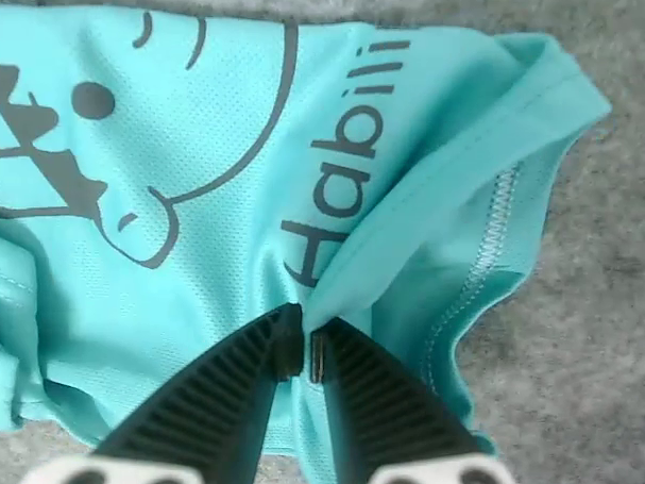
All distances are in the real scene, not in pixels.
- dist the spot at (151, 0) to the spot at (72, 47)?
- 2.5 cm
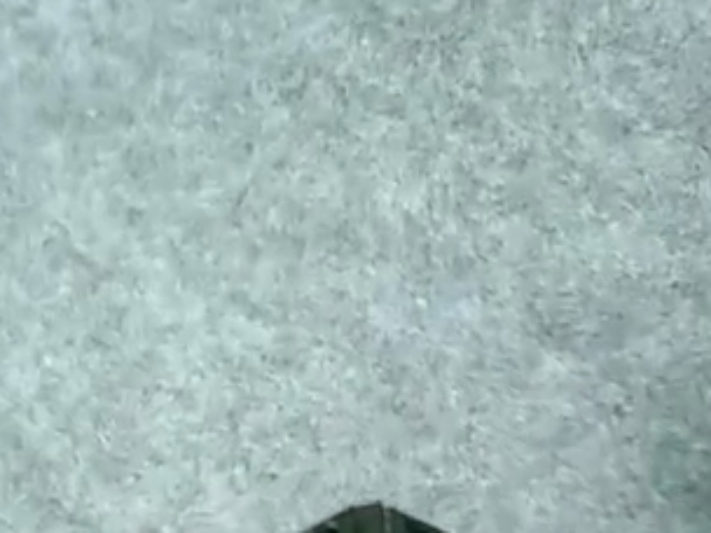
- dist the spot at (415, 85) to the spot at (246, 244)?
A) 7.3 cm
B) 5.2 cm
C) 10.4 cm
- B) 5.2 cm
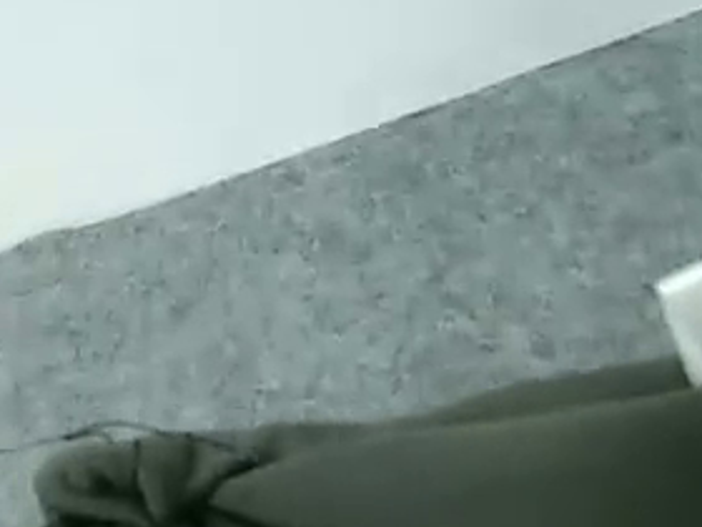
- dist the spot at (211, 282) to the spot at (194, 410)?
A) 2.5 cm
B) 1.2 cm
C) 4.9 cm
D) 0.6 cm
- C) 4.9 cm
